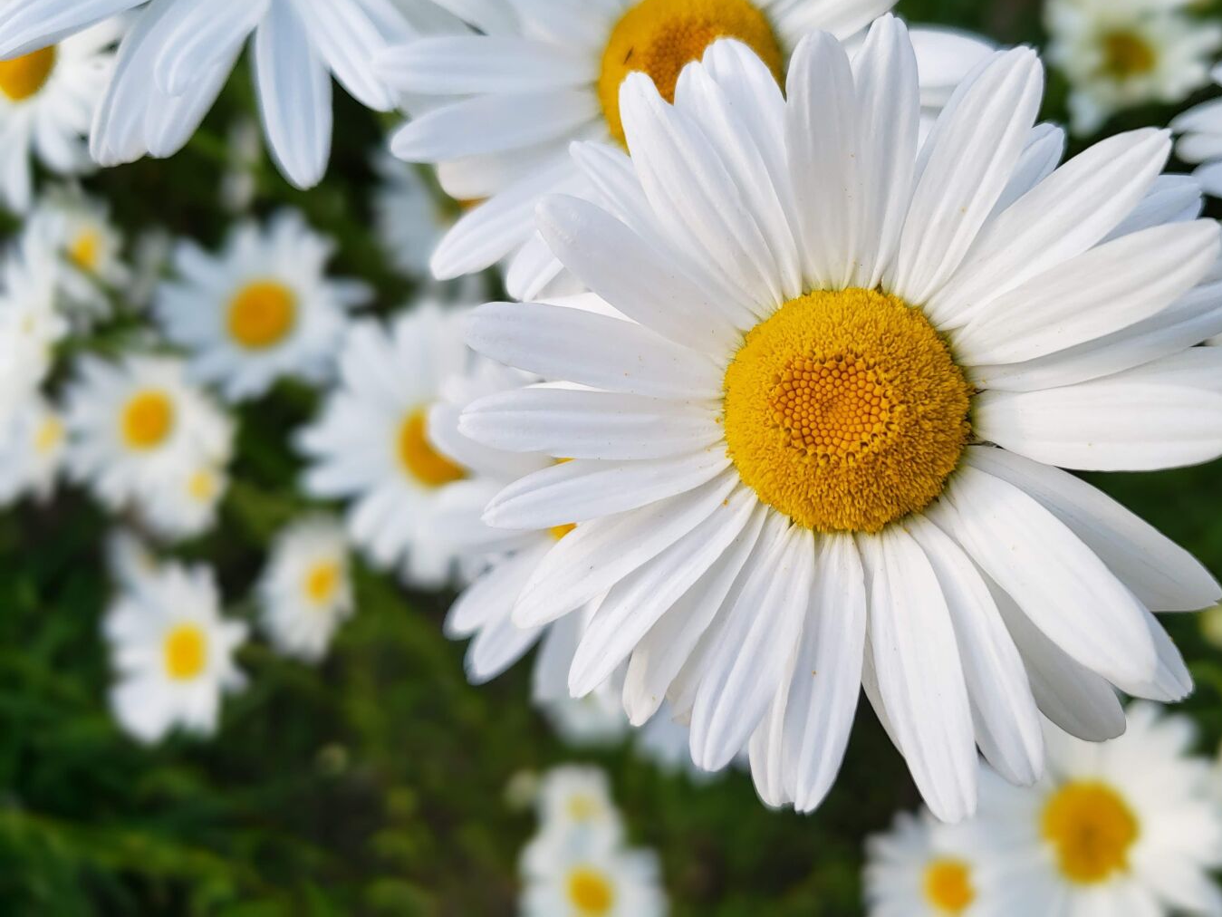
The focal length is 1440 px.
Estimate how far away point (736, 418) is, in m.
0.112
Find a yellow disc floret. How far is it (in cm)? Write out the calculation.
Pixel: (847, 411)
Endpoints: (725, 377), (966, 443)
Size in pixels = sqrt((966 - 725)**2 + (443 - 377)**2) = 250 px
Physical size ~ 1.9 cm
Depth = focal length * physical size / size in pixels = 1440 * 1.9 / 250 = 10.9 cm
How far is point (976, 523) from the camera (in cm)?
10.9
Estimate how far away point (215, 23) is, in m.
0.123
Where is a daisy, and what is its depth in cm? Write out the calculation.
Pixel: (870, 413)
Endpoints: (685, 76), (1038, 772)
Size in pixels = sqrt((1038 - 685)**2 + (772 - 76)**2) = 780 px
Physical size ~ 5.9 cm
Depth = focal length * physical size / size in pixels = 1440 * 5.9 / 780 = 10.9 cm
